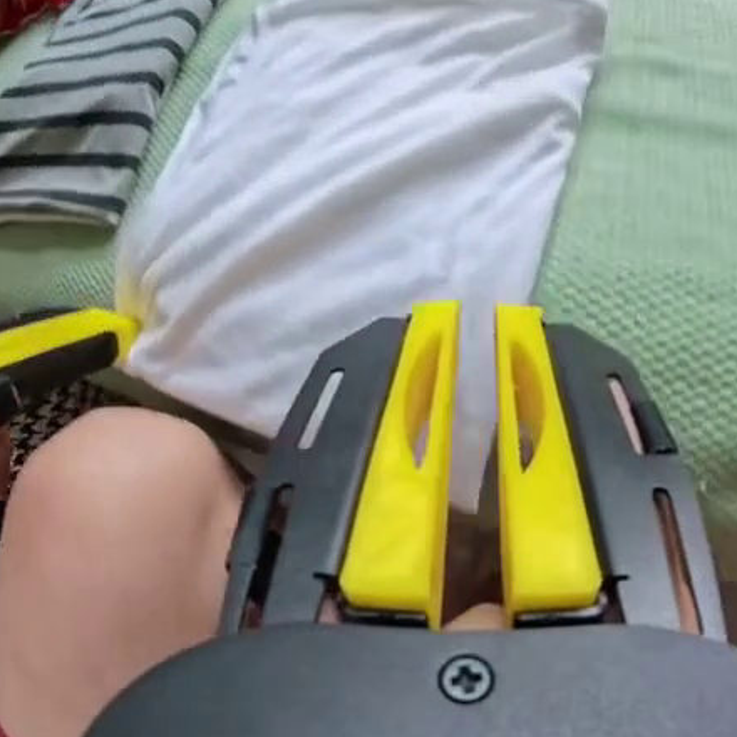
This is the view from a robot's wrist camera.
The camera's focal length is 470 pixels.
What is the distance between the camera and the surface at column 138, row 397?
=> From the viewpoint of this photo, the surface at column 138, row 397 is 35.3 cm away.
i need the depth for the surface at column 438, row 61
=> From the viewpoint of this photo, the surface at column 438, row 61 is 28.7 cm away.
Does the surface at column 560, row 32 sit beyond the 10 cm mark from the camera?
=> yep
